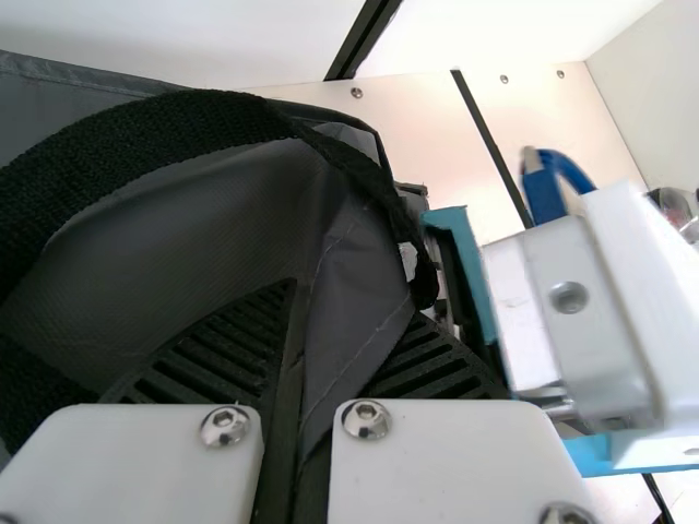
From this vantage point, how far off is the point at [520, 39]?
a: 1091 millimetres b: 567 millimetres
b
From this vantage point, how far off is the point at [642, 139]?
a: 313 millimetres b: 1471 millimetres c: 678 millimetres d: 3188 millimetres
c
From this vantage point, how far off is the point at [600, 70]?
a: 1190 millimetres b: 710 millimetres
b
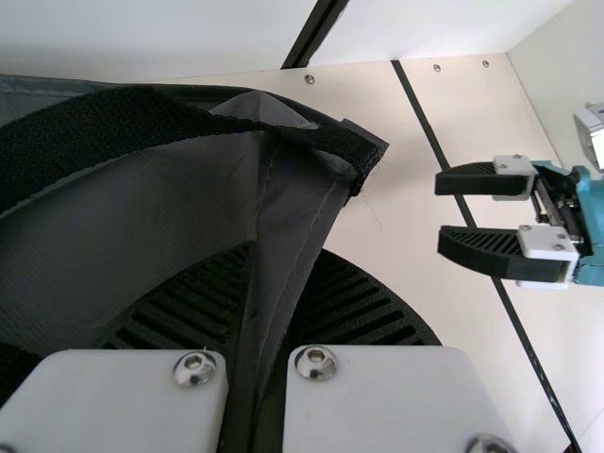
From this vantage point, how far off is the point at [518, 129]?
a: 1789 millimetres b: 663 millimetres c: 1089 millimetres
b
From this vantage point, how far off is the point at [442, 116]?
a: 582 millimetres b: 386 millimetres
a
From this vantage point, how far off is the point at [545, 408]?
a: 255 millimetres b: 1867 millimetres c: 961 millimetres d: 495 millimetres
d
